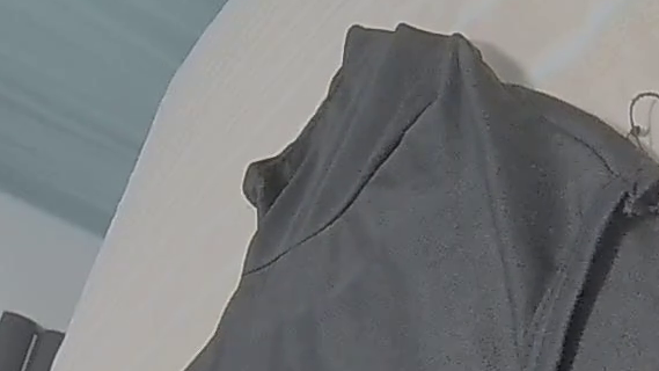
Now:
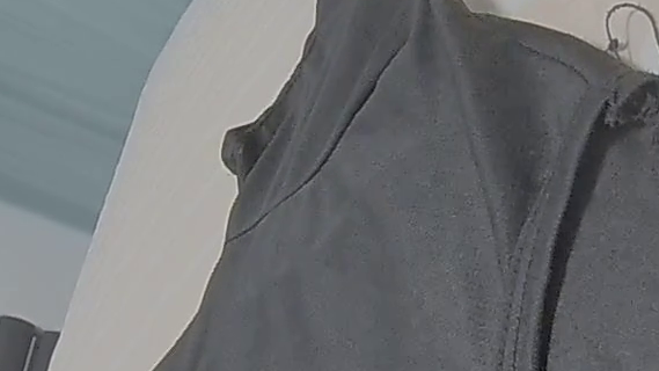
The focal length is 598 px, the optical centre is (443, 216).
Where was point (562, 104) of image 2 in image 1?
[583, 187]
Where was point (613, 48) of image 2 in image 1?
[634, 134]
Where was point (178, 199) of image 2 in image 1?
[195, 219]
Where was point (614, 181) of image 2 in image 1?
[628, 268]
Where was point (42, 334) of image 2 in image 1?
[44, 333]
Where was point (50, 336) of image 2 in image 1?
[52, 337]
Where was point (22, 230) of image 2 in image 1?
[31, 228]
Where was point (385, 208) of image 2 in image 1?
[405, 264]
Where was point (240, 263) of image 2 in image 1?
[256, 298]
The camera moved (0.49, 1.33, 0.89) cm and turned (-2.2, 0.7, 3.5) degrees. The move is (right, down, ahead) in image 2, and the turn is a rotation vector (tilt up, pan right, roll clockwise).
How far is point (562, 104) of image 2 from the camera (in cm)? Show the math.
In image 1: (583, 187)
Lens distortion: small
Corrected for the turn = (583, 187) rotated by (2.2, -0.7, -3.5) degrees = (573, 156)
Parallax in y = 156 − 104 = 52 px
Pixels from centre = 156 − 216 = -60 px
Depth = (focal length × move down − pixels from centre × move ahead) / parallax = (598 × 1.33 − (-60) × 0.89) / 52 = (795.34 − (-53.4)) / 52 = 848.74 / 52 = 16.3 cm
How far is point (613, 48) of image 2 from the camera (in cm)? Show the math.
In image 1: (634, 134)
Lens distortion: too large to triangulate
Depth ≈ 16.4 cm
